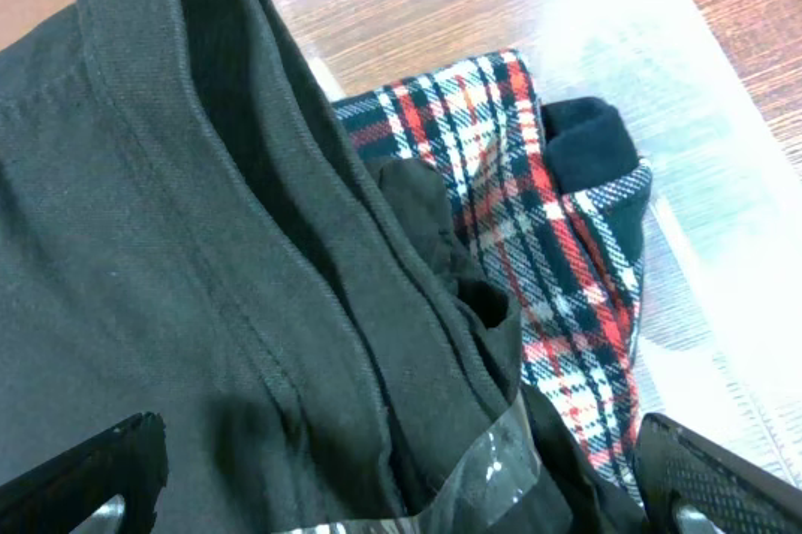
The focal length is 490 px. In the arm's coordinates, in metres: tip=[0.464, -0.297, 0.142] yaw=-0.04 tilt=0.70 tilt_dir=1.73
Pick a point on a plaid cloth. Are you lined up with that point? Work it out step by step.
Plaid cloth: pixel (454, 115)
Spot straight below the gripper: (449, 404)
Offset right in the image ≈ 0.010 m
Offset up in the image ≈ 0.097 m
Image right, in the arm's axes = (cos(yaw), sin(yaw)) = (cos(-0.04), sin(-0.04)) = (0.999, -0.040)
Image up, in the arm's axes = (-sin(yaw), cos(yaw)) = (0.040, 0.999)
Move = offset right * image right + offset up * image up = 0.010 * (0.999, -0.040) + 0.097 * (0.040, 0.999) = (0.014, 0.097) m
Target = tip + move = (0.464, -0.297) + (0.014, 0.097) = (0.478, -0.200) m
Length of the move = sqrt(0.014^2 + 0.097^2) = 0.098 m
Lined up (within 0.02 m)? 0.098 >= 0.02, so no
